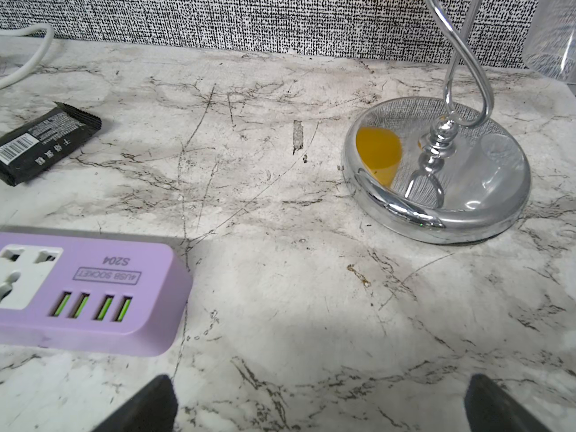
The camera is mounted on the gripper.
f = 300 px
Is it a move to the right to line the TCP up with the purple power strip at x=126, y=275? Write 1 for yes and 0 for no.
0

If we only count the gripper's forward direction, how far is the purple power strip from the fingertips?
approx. 0.065m

